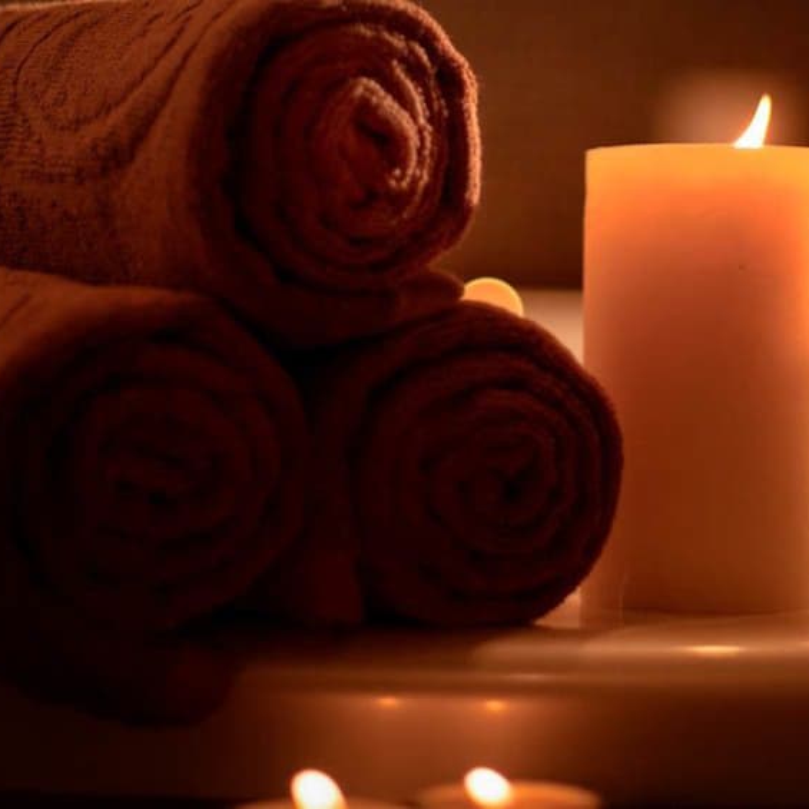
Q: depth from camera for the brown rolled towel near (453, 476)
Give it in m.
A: 0.698 m
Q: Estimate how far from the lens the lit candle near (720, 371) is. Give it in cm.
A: 74.8 cm
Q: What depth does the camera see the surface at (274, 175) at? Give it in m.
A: 0.671 m
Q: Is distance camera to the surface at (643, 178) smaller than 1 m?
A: yes
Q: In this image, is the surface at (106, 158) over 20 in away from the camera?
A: yes
